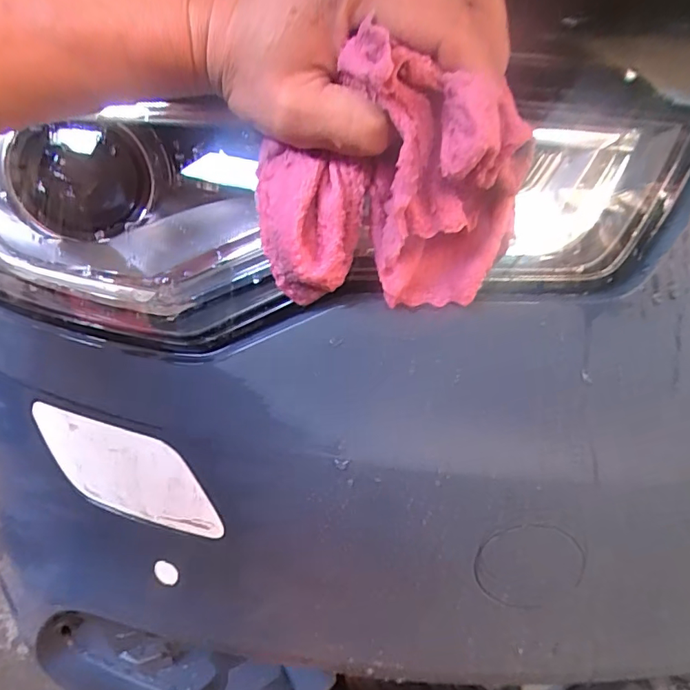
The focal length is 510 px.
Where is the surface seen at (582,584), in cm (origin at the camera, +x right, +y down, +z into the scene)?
(12.8, 13.0, 27.3)

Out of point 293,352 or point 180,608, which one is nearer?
point 293,352

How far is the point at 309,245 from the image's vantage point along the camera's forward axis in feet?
0.79

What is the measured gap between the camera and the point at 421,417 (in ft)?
0.84

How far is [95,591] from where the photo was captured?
339 mm

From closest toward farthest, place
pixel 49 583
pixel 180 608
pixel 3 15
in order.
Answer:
pixel 3 15, pixel 180 608, pixel 49 583

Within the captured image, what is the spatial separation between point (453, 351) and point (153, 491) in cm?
19.2

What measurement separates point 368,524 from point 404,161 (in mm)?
183

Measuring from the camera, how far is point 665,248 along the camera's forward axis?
0.25 metres

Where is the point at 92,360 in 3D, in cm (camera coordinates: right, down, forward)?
(-15.2, 0.9, 30.4)

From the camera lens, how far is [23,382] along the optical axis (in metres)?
0.33

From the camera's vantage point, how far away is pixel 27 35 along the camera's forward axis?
219mm

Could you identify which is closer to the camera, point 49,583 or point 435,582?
point 435,582

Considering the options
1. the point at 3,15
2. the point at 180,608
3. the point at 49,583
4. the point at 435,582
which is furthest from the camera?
the point at 49,583

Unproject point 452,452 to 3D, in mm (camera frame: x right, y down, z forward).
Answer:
(54, 54, 257)

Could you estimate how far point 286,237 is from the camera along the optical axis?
235 millimetres

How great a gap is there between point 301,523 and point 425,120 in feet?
0.69

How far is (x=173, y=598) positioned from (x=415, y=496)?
17.1 cm

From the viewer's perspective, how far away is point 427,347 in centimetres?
25.6

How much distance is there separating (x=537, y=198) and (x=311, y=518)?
0.675 feet

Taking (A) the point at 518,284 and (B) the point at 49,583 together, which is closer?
(A) the point at 518,284

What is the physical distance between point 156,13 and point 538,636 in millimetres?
369

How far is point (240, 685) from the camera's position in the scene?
0.42 meters
